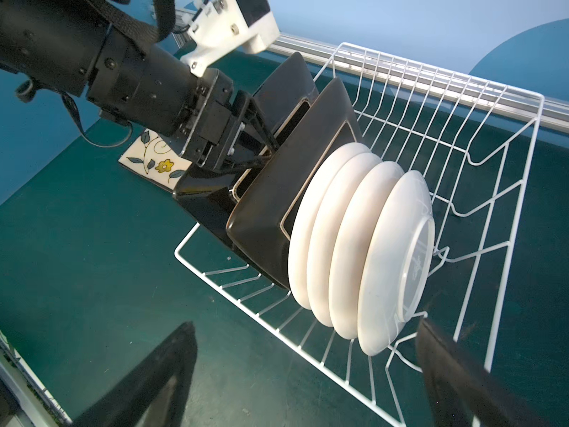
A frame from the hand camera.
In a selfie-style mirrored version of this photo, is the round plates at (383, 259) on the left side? yes
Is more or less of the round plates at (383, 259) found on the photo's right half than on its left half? more
